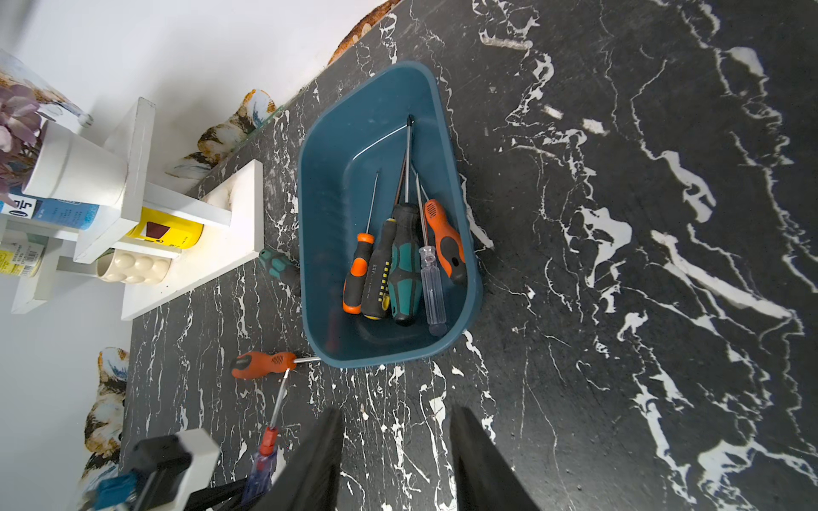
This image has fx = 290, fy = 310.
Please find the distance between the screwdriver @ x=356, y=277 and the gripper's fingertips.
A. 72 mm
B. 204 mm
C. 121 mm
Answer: B
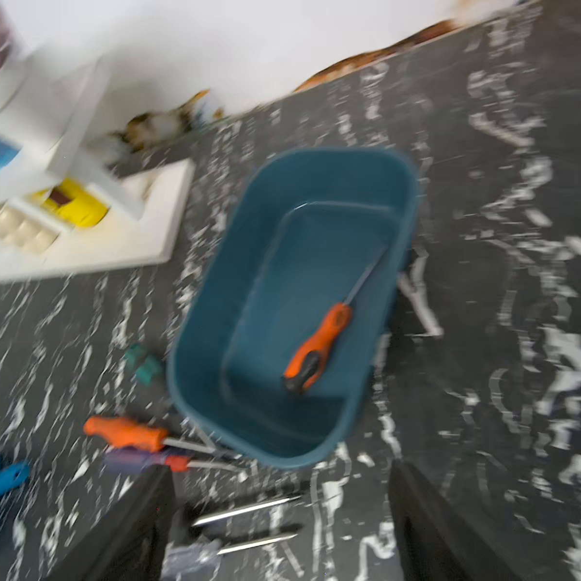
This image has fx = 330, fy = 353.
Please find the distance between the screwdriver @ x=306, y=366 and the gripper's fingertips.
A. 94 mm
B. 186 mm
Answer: B
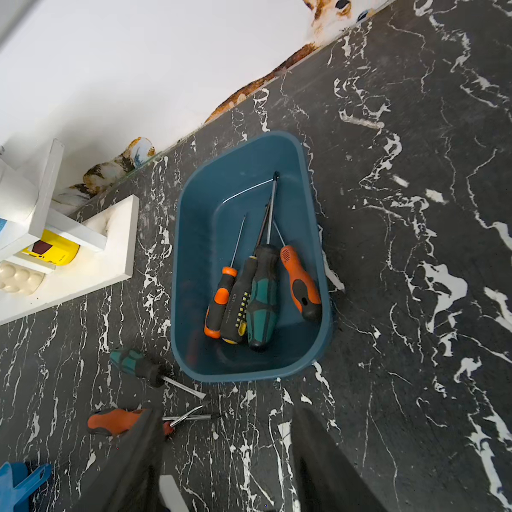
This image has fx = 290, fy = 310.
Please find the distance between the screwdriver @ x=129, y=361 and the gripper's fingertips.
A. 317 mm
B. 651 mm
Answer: A
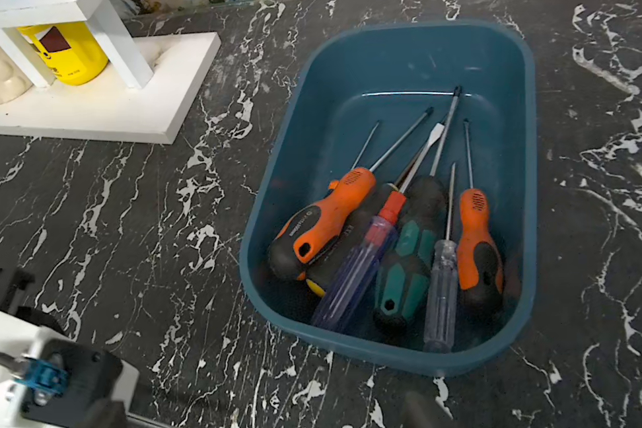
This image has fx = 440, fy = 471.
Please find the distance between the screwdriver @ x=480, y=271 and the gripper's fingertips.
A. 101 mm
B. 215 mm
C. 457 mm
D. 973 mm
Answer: B
